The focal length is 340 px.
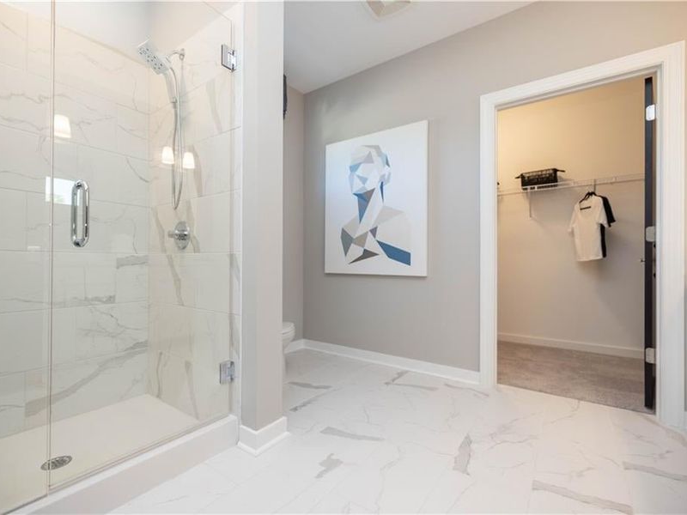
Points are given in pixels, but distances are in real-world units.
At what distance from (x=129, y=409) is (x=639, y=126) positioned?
458 centimetres

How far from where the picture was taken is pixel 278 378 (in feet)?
5.50

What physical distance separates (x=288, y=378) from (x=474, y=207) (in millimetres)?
1814

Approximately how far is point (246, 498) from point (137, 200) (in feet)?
5.67

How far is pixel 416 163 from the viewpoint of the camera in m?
2.67

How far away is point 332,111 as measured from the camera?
3.22m

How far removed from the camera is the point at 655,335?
2.00 m

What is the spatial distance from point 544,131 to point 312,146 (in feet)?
7.98

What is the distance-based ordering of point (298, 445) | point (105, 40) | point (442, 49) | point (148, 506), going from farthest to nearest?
point (442, 49) → point (105, 40) → point (298, 445) → point (148, 506)

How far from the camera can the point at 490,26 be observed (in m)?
2.42

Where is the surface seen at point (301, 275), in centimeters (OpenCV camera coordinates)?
(-42, 18, 338)

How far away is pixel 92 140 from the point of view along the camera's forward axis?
6.12ft

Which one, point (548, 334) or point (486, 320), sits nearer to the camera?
point (486, 320)

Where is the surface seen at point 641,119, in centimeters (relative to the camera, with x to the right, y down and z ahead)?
(268, -125, 325)

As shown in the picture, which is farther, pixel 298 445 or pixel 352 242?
pixel 352 242

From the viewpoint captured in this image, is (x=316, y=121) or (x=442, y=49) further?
(x=316, y=121)

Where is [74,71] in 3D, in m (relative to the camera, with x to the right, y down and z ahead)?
(-1.43, -0.99, 1.75)

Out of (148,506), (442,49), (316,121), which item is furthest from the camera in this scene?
(316,121)

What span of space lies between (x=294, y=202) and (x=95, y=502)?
2619 millimetres

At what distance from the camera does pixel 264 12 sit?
158 cm

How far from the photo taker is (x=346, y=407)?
203 centimetres

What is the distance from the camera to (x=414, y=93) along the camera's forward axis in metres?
2.74

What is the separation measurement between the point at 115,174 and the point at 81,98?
1.38 feet
